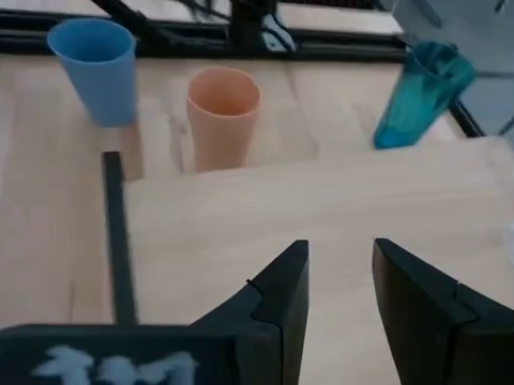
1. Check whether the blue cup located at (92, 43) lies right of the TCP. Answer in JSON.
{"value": false}
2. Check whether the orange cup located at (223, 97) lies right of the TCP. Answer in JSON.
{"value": false}
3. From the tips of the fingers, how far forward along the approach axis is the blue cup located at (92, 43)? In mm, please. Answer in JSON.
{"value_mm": 333}
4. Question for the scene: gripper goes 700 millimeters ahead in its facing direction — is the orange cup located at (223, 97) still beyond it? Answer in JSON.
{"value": false}
